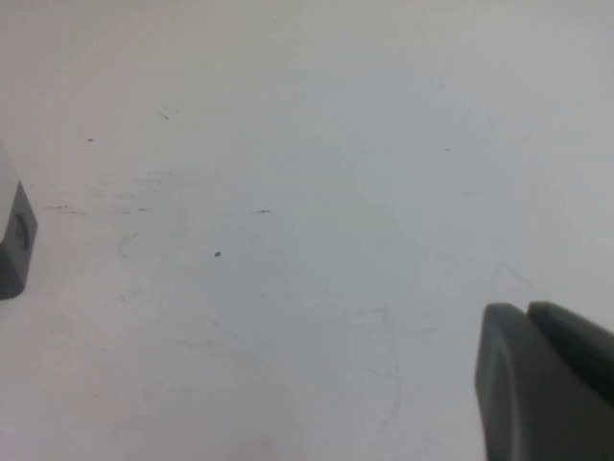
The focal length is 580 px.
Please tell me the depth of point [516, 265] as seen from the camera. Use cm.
31.1 cm.
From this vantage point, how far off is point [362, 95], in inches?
18.2 in.
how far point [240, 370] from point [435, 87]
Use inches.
11.8 in.
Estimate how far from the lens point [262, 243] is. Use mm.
336 mm.
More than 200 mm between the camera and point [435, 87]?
Yes.
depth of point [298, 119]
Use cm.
43.9 cm.
